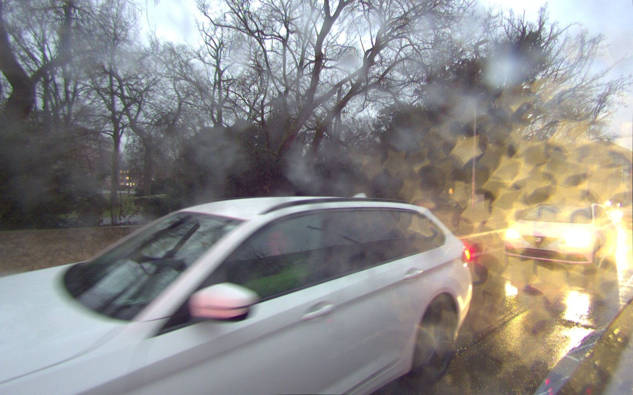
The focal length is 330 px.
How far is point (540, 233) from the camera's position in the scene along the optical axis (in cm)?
729

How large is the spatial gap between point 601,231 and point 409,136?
27.9 ft

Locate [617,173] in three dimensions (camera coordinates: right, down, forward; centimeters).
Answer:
(4121, -255, 4416)

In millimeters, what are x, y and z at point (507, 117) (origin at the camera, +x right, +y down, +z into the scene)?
(10866, -4092, 18215)

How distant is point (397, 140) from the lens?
51.3 ft

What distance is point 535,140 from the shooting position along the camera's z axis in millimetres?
27299

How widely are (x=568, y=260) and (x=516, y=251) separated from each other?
3.11 feet

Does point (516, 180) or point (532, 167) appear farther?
point (532, 167)

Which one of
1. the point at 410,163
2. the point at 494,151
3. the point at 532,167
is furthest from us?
the point at 532,167

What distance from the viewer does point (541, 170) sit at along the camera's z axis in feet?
82.7

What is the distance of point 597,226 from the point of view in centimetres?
724

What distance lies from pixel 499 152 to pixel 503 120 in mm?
1769

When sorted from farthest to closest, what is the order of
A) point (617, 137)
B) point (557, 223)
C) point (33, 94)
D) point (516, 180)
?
point (617, 137) → point (516, 180) → point (33, 94) → point (557, 223)

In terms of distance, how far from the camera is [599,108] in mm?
23099

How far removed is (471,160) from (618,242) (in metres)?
10.3

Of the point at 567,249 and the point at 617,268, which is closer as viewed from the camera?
the point at 567,249

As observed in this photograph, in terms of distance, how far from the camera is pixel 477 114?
65.7ft

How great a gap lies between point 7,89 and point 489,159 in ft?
67.8

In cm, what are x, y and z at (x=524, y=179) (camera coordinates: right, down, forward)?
(1646, -106, 2538)

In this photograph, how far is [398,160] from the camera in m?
14.0

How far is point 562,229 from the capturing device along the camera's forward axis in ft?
23.5

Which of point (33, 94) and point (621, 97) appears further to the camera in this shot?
point (621, 97)

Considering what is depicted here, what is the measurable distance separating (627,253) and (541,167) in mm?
19071
